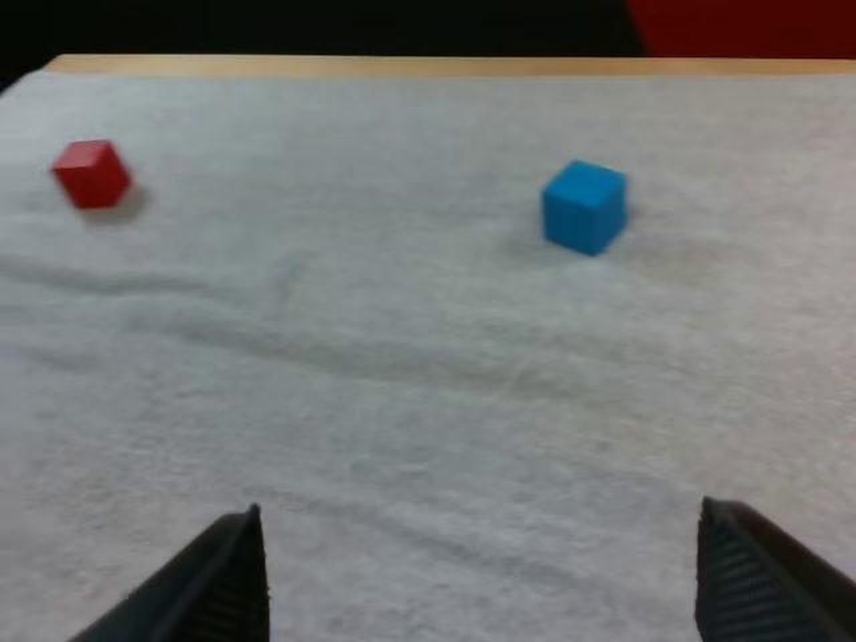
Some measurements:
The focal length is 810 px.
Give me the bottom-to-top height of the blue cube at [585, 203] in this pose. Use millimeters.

40 millimetres

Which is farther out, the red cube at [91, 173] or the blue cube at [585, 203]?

the red cube

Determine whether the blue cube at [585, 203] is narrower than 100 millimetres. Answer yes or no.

yes

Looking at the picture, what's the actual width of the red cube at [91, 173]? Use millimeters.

48 millimetres

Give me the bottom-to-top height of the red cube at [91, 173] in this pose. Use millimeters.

39 millimetres

